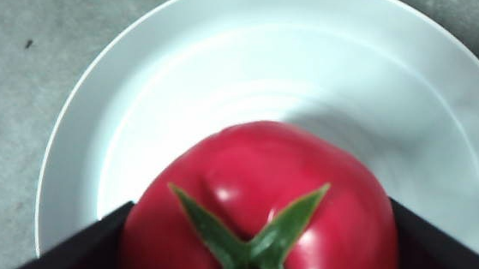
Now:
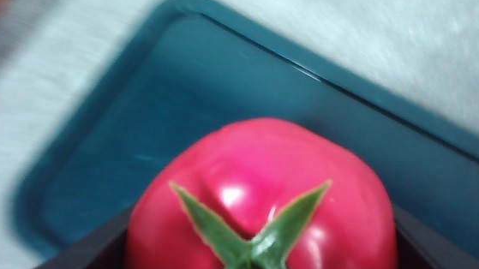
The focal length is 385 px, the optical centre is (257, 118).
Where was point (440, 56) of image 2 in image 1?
out of view
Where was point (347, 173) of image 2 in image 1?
moved
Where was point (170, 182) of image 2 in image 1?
moved
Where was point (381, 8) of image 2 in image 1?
out of view
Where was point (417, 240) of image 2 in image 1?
on the gripper
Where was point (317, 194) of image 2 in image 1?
moved
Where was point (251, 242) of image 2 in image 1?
moved
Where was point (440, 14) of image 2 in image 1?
out of view
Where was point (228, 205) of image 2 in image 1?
moved
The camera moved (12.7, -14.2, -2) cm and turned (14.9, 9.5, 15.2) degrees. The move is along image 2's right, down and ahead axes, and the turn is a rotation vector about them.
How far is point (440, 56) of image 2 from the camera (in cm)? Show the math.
Same point in image 1: out of view, so can't triangulate
Estimated depth ~ 20.8 cm
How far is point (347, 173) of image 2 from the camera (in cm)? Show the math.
Same point in image 1: it moved, so can't triangulate
Estimated depth ~ 8.3 cm
